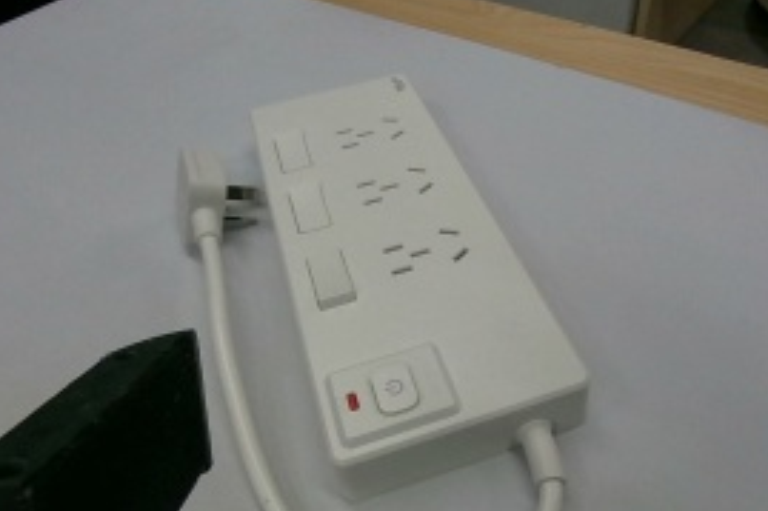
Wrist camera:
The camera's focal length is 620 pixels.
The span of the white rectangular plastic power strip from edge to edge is 0.08 metres.
